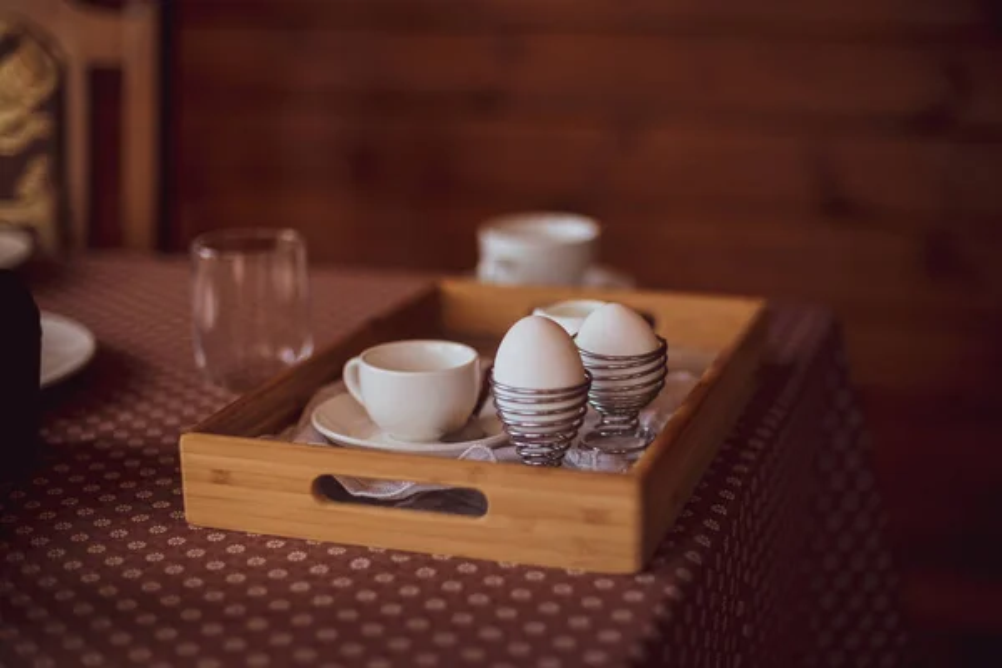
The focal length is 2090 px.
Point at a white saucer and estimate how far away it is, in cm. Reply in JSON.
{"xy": [371, 436], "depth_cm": 127.2}
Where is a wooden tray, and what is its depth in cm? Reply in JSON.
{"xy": [506, 486], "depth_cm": 113.8}
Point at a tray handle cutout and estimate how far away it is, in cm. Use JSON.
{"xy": [411, 503], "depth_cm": 120.4}
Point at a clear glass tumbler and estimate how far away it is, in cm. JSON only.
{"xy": [249, 304], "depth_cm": 146.1}
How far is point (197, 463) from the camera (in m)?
1.187
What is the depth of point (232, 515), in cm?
118.5
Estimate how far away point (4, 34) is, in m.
1.967
